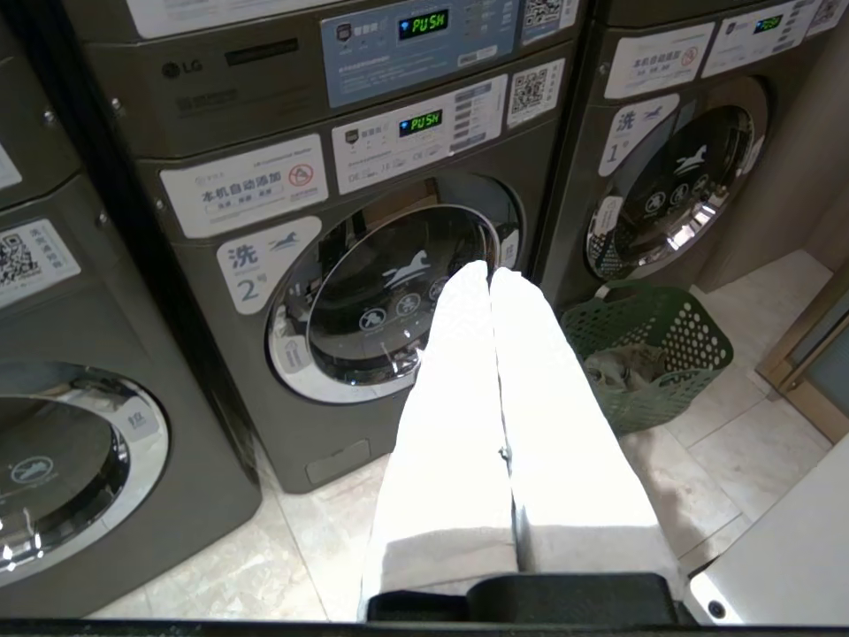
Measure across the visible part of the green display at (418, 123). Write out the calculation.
True size ~ 6.5 cm
Edges: (399, 130), (441, 116)
Size in the image = sqrt((441 - 399)**2 + (130 - 116)**2) = 44 px
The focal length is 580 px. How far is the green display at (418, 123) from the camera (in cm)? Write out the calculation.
Depth = focal length * true size / size in the image = 580 * 6.5 / 44 = 85.7 cm
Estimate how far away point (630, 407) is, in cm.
142.2
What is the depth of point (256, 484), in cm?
132.5
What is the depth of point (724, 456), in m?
1.543
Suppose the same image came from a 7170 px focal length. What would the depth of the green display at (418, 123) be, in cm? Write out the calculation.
Depth = focal length * true size / size in the image = 7170 * 6.5 / 44 = 1059.2 cm
